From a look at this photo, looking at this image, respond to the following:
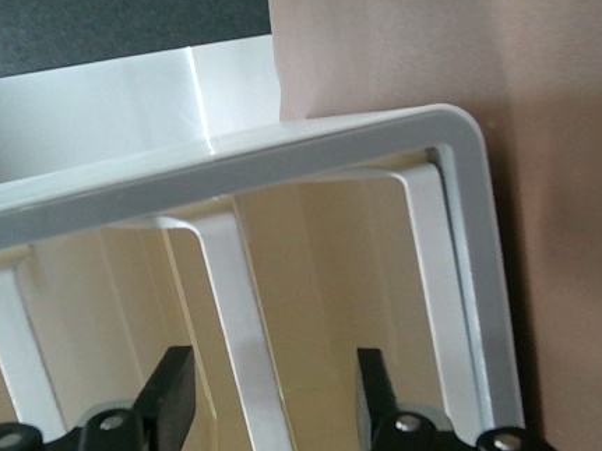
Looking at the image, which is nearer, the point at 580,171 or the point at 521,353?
the point at 580,171

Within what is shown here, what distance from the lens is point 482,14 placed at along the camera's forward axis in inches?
6.63

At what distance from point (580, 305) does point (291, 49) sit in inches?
15.83

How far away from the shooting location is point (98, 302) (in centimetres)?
23.7

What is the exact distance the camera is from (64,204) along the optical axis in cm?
15.0

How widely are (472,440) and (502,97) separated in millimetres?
121

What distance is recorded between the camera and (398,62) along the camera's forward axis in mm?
245

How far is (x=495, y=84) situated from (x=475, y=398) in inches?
4.26

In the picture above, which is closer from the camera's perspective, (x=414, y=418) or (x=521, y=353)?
(x=414, y=418)

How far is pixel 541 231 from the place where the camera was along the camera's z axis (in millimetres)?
165

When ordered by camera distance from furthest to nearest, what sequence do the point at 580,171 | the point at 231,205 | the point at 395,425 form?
1. the point at 231,205
2. the point at 580,171
3. the point at 395,425

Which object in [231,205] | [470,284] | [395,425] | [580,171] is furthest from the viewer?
[470,284]

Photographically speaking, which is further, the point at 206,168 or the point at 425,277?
the point at 425,277

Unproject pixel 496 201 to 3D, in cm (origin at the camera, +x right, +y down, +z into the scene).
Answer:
(6.8, -0.8, 18.8)

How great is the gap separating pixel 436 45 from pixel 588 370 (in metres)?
0.125

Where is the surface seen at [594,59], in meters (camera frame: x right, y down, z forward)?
(0.070, -0.040, 0.126)

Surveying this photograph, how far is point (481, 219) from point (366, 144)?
48 mm

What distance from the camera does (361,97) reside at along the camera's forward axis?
31.5 centimetres

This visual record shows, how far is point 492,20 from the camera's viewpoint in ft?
0.537

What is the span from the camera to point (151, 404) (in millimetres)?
130

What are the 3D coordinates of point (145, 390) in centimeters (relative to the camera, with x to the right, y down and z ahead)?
(-3.8, 4.1, 13.7)

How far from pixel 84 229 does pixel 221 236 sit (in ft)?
0.126

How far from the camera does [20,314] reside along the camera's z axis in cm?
16.1
